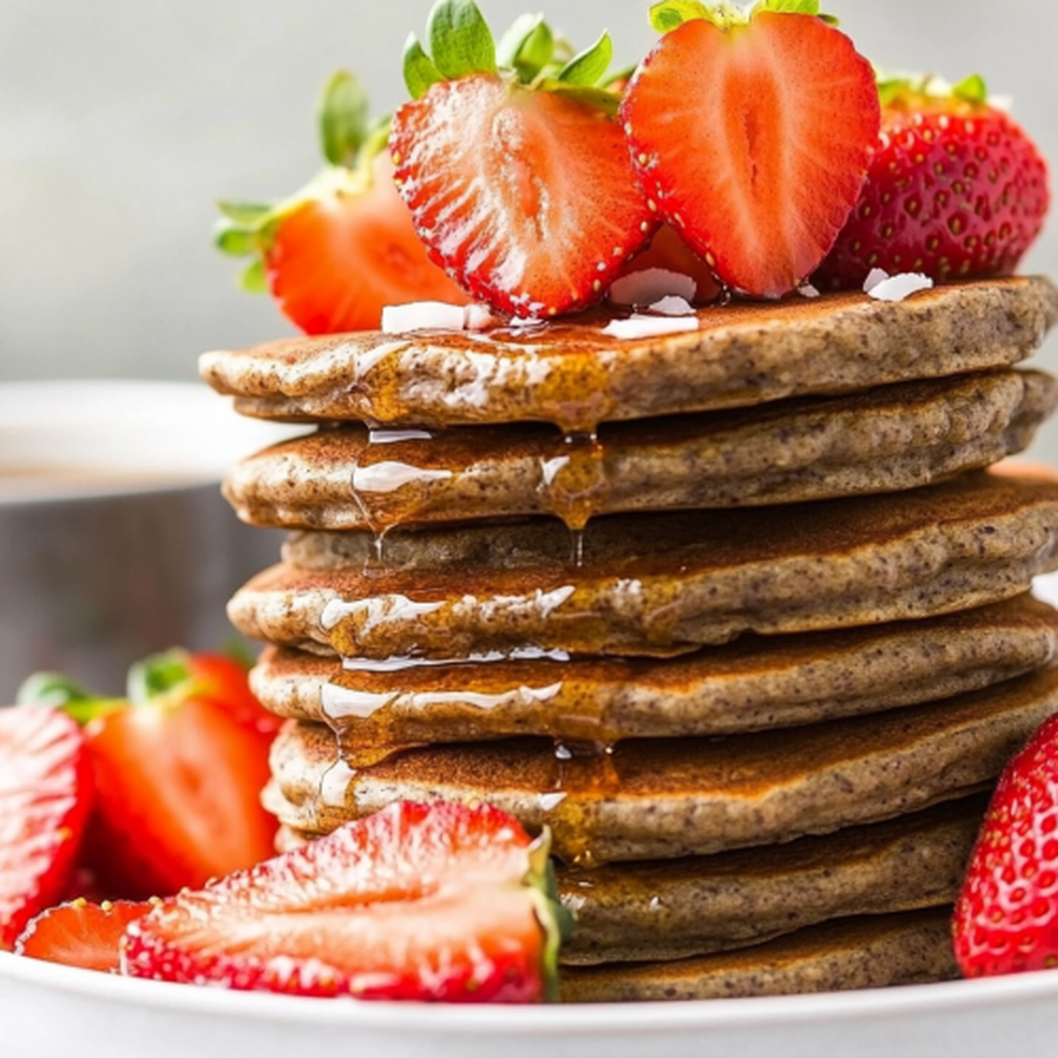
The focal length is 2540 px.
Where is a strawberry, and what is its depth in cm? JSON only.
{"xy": [373, 915], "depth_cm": 29.9}
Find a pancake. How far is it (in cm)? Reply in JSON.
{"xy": [764, 887], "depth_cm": 32.2}
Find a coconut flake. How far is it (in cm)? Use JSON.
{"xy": [650, 326], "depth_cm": 31.9}
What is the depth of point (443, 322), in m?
0.34
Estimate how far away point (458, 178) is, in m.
0.34
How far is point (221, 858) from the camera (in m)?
0.40
